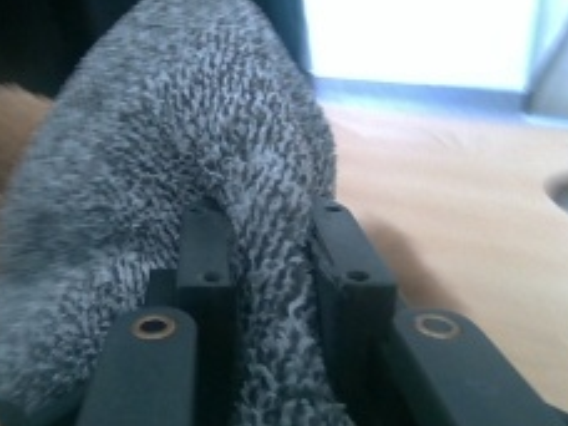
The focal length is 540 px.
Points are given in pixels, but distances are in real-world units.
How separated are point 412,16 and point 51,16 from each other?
1.071m

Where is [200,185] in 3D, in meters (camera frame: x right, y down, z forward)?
(-0.015, -0.005, 0.098)

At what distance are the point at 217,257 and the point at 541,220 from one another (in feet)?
1.021

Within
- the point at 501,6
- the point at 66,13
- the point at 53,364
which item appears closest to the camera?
the point at 53,364

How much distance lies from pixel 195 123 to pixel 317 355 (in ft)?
0.156

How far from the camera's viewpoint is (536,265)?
0.315m

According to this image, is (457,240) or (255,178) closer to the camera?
(255,178)

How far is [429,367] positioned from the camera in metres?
0.066

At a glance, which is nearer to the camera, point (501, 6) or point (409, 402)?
point (409, 402)

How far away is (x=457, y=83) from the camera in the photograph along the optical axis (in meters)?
1.782

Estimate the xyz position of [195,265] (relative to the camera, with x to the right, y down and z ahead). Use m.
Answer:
(-0.013, 0.008, 0.079)

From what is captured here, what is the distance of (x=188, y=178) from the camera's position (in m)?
0.099

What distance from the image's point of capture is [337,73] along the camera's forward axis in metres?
1.955

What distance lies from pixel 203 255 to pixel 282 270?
0.013 metres

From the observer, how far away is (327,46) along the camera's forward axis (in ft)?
6.272

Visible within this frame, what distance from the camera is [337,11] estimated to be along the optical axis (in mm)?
1820

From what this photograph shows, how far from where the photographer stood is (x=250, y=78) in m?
0.105

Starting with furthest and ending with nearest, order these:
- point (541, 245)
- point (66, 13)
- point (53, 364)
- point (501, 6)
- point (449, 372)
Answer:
point (501, 6) > point (66, 13) > point (541, 245) > point (53, 364) > point (449, 372)

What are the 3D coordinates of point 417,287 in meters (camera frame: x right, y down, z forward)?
(0.072, 0.041, 0.311)

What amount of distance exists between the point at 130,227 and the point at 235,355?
3.2 centimetres

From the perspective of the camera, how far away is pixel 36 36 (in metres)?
1.281

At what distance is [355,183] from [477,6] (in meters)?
1.442

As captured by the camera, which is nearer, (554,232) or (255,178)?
(255,178)
